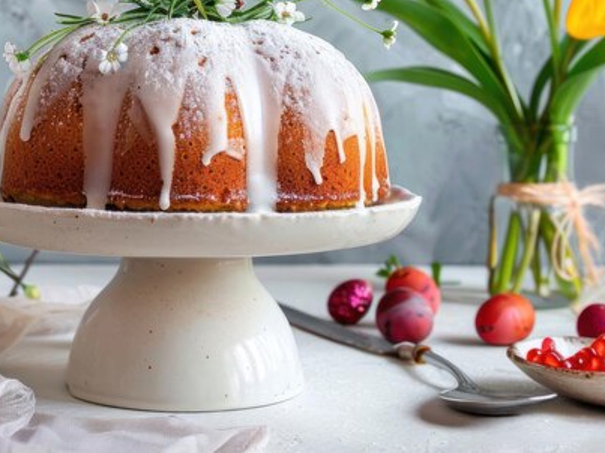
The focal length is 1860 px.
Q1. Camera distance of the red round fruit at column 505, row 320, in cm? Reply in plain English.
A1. From where the picture was taken, the red round fruit at column 505, row 320 is about 121 centimetres away.

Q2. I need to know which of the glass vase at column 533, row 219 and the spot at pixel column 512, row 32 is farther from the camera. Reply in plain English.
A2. Comparing how far the glass vase at column 533, row 219 and the spot at pixel column 512, row 32 are from the camera, the farther is the spot at pixel column 512, row 32.

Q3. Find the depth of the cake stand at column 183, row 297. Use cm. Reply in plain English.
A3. The cake stand at column 183, row 297 lies at roughly 104 centimetres from the camera.

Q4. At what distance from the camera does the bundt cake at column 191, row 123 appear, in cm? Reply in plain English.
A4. The estimated depth of the bundt cake at column 191, row 123 from the camera is 100 centimetres.

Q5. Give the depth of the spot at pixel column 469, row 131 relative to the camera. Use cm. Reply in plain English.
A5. From the lens, the spot at pixel column 469, row 131 is about 166 centimetres away.

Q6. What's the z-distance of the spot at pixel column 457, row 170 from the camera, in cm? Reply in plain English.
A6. The spot at pixel column 457, row 170 has a depth from the camera of 166 centimetres.

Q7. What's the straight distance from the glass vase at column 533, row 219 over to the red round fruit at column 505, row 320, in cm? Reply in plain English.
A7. The distance of the glass vase at column 533, row 219 from the red round fruit at column 505, row 320 is about 18 centimetres.

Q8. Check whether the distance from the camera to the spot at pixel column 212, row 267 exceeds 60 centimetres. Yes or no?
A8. Yes.

